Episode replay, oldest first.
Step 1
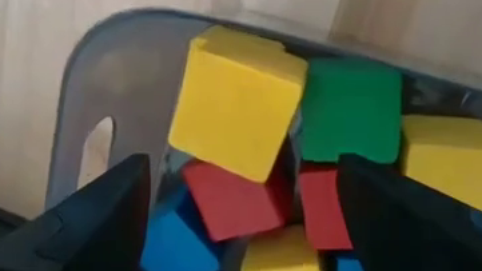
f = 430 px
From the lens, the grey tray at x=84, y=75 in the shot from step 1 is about 19cm away.
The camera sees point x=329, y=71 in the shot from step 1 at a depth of 14cm.
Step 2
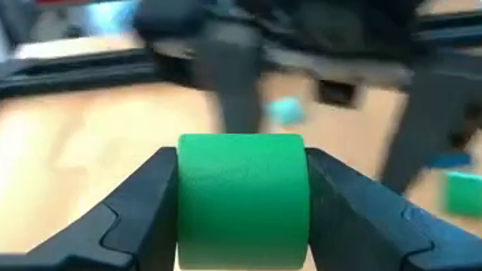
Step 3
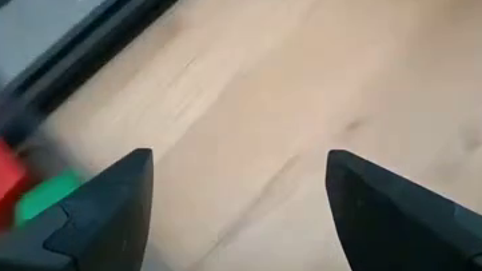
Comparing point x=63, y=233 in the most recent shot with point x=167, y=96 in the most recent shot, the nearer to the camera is point x=63, y=233 in the most recent shot.
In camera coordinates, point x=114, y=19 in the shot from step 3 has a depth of 23cm.
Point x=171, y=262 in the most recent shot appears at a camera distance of 20cm.
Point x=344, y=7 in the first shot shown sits 16cm from the camera.
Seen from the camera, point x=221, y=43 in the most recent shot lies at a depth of 24cm.
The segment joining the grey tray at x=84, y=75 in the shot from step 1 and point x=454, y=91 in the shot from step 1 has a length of 15cm.
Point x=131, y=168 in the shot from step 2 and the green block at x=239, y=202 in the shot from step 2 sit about 34cm from each other.
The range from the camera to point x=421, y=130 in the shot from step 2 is 16cm.
